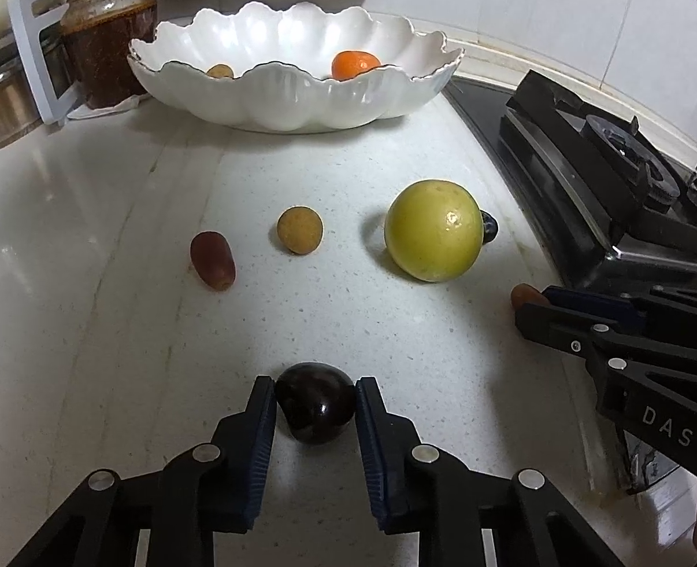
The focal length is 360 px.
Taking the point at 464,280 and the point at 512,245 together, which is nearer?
the point at 464,280

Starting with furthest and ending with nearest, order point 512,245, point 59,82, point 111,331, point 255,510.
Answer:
point 59,82, point 512,245, point 111,331, point 255,510

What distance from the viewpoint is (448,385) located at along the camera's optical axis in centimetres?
14.3

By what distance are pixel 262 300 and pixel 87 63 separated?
30.2 cm

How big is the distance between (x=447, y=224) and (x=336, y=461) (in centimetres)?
10.5

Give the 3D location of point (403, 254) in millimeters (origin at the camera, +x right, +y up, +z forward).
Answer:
(25, 13, 158)

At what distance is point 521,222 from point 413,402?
0.15 m

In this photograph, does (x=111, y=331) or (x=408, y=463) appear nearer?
(x=408, y=463)

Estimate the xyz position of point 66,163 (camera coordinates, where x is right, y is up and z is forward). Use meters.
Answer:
(-0.228, 0.103, 0.212)

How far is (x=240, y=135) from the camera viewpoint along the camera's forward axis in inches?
9.47

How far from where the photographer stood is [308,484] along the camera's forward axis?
112 millimetres

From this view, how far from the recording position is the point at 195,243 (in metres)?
0.15

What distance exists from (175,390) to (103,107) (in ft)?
1.04

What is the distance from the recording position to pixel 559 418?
13.7 cm

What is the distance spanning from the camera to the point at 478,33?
1.235 ft

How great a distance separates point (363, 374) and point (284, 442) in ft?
0.14

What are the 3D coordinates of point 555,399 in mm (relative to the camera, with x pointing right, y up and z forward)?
(100, -54, 143)

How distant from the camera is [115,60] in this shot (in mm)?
230

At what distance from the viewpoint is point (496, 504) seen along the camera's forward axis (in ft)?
0.20

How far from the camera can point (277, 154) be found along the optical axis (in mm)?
228

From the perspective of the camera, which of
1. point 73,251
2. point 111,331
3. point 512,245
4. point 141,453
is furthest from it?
point 512,245

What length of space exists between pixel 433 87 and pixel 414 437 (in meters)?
0.22

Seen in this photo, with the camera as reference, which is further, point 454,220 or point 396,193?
point 396,193
